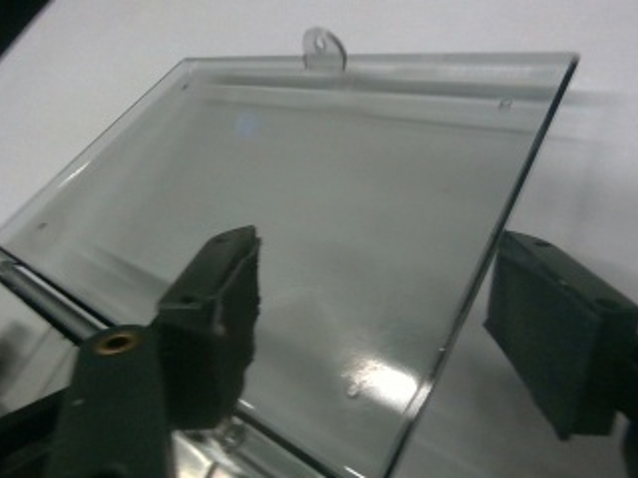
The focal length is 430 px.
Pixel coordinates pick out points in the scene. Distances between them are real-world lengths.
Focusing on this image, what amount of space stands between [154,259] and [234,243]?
0.370 ft

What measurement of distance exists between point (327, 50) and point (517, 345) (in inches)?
6.69

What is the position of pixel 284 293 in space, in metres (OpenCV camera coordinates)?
(-0.012, 0.019, 0.152)

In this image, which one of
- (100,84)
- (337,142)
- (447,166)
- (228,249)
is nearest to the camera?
(228,249)

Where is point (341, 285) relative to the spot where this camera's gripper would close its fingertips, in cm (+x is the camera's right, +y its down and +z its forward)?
(-0.5, 0.9, 3.2)

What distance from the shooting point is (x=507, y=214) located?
126 millimetres

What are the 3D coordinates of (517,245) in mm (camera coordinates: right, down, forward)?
(41, 1, 87)

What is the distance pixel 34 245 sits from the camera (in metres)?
0.242

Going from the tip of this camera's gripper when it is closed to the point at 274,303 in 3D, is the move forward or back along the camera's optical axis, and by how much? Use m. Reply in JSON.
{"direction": "forward", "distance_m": 0.040}

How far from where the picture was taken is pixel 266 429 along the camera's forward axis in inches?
5.18

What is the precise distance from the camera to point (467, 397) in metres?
0.111

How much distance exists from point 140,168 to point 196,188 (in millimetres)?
50

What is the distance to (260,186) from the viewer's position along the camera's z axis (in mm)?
184

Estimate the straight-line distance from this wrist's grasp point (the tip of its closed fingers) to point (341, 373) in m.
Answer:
0.038

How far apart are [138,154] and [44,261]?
74 millimetres

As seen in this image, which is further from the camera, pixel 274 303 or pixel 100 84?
pixel 100 84

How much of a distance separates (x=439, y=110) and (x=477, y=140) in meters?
0.022

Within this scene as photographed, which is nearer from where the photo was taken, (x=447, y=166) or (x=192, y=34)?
(x=447, y=166)

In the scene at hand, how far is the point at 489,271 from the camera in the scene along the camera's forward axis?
0.123 meters

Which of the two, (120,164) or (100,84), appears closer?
(120,164)

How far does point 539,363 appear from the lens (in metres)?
0.080

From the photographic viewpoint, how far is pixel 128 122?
261mm

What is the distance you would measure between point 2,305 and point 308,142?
180 millimetres

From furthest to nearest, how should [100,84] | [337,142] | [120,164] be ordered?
[100,84], [120,164], [337,142]

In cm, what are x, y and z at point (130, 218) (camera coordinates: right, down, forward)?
(-9.2, -1.0, 21.5)

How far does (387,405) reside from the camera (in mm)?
119

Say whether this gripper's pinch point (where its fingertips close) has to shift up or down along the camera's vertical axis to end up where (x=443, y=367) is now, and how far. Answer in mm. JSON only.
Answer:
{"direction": "down", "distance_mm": 29}
